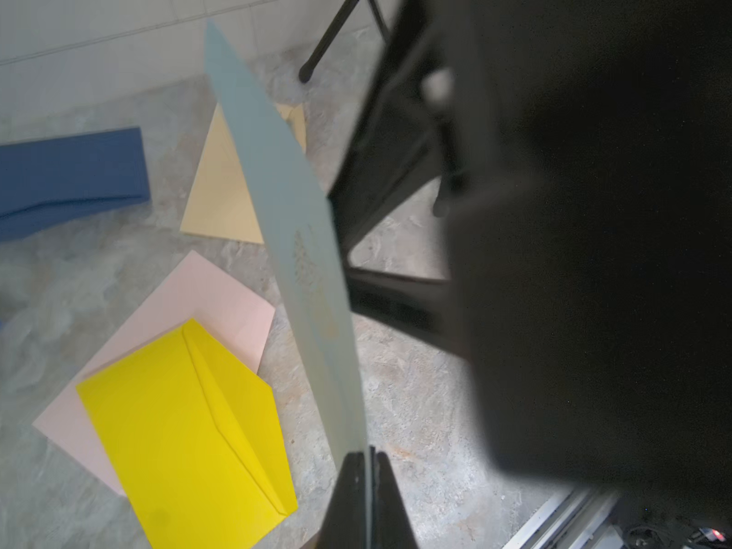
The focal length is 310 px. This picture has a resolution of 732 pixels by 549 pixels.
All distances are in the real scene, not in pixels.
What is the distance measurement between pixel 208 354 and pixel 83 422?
0.409 ft

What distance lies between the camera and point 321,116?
1.552ft

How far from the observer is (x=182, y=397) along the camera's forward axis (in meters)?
0.318

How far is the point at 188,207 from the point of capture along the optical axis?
1.281 feet

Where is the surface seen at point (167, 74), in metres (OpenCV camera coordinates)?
(-0.282, -0.265, 0.451)

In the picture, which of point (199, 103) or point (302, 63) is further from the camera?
point (302, 63)

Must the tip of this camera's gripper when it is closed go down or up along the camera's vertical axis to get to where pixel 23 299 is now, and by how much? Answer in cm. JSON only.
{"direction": "up", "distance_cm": 3.0}

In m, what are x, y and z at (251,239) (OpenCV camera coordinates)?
(-0.143, -0.039, 0.389)

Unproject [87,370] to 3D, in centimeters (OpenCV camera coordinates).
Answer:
(-28.6, 9.3, 31.4)

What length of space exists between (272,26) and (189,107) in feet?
0.558

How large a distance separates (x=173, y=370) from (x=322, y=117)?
37.5cm

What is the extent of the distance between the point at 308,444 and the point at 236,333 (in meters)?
0.140

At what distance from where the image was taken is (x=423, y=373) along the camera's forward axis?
1.210ft

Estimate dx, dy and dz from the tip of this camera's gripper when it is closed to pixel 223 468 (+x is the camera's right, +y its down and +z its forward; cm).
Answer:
(-14.4, 12.9, 21.1)

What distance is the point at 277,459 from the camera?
310mm

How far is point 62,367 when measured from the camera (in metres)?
0.312

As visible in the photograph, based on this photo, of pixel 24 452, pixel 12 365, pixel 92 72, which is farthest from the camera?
pixel 92 72

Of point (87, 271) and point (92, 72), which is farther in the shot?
point (92, 72)

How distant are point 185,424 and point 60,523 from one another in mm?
121

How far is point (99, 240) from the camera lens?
1.182ft

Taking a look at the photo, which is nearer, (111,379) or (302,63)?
(111,379)

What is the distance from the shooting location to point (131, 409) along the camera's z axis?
0.307 m

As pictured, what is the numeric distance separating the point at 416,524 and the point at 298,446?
5.82 inches

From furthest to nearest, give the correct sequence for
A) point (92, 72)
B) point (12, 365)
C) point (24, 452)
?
point (92, 72)
point (12, 365)
point (24, 452)

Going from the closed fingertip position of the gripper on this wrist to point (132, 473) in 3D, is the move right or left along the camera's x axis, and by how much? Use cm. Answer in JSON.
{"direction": "left", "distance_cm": 22.6}

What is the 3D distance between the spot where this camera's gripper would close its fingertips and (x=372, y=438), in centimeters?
27.0

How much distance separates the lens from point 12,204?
354 millimetres
